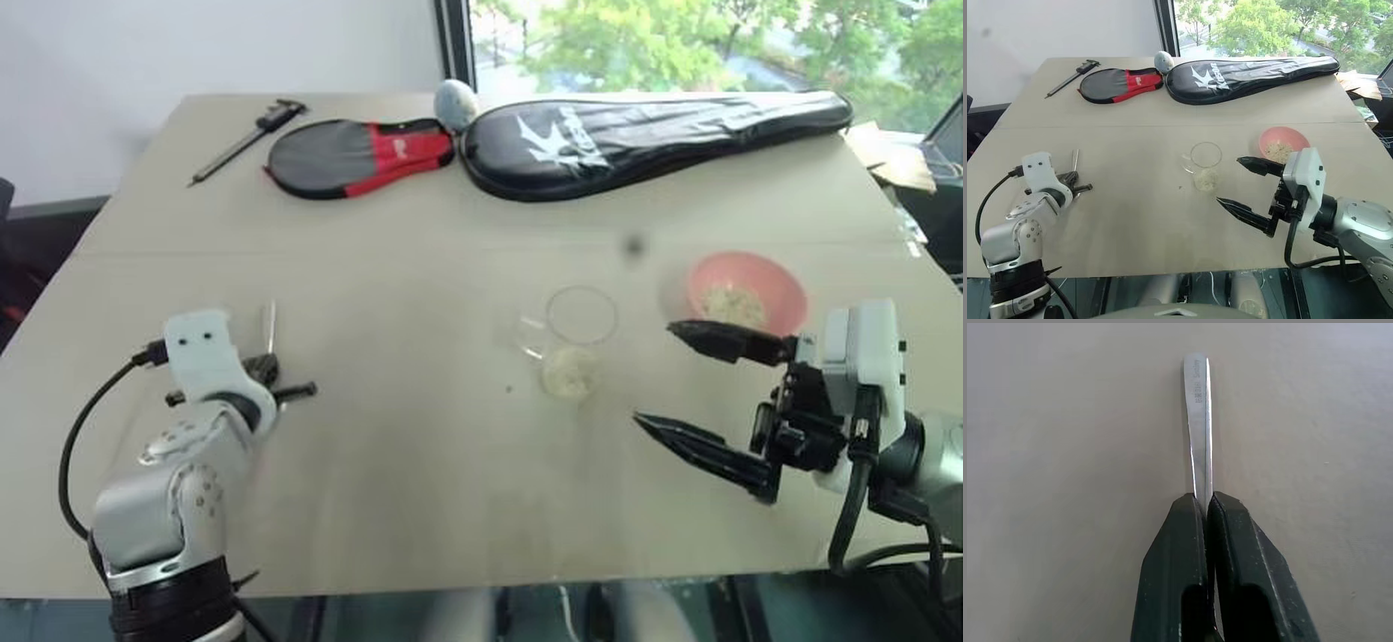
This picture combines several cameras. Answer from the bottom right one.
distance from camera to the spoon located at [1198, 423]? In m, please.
0.113 meters.
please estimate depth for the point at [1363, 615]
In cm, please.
8.2 centimeters.
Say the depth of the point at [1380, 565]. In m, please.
0.089 meters.
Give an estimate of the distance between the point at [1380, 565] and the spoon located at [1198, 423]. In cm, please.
8.3 centimeters.
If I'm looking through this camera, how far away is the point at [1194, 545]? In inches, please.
2.6 inches.
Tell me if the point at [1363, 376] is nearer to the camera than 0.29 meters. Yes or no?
Yes.
